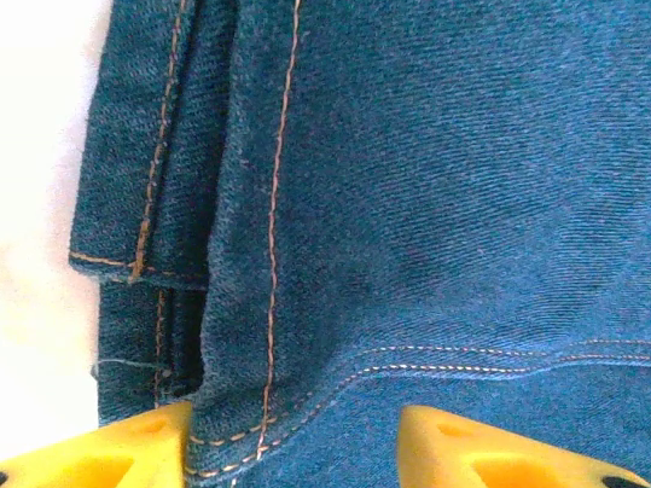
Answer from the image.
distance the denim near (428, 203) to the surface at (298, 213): 3 cm
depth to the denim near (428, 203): 10 cm
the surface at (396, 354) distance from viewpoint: 11 cm
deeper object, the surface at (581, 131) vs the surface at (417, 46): the surface at (581, 131)
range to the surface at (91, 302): 9 cm
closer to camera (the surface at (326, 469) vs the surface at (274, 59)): the surface at (274, 59)
